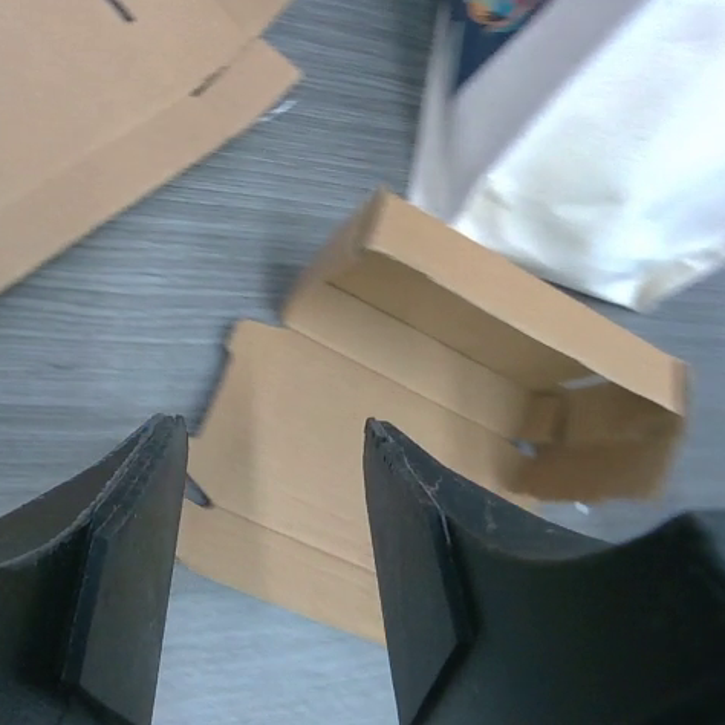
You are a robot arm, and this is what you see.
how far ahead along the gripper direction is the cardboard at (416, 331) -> Depth-wise, along the approach, the cardboard at (416, 331) lies in front of the fingers by 10.7 centimeters.
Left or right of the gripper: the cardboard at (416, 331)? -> The lateral correction needed for the cardboard at (416, 331) is to the right.
